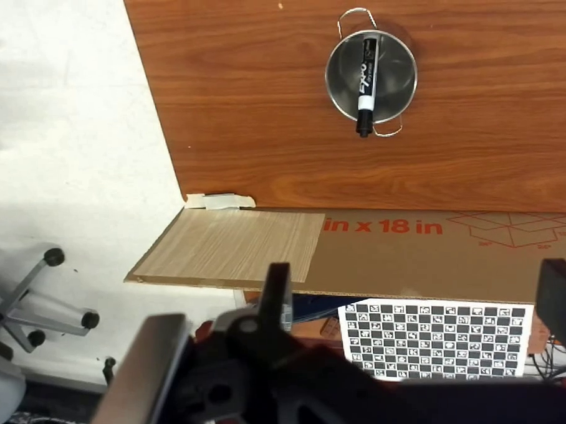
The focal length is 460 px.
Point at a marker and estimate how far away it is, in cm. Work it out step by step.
Pixel: (369, 70)
Edge pixels: (363, 137), (371, 35)
Size in pixels = √((371 - 363)² + (137 - 35)²) = 102 px
Actual size ≈ 10.8 cm
Distance from the camera = focal length × actual size / size in pixels = 460 × 10.8 / 102 = 48.7 cm
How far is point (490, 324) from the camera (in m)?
0.67
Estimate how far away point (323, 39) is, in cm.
52.1
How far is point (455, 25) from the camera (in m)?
0.49
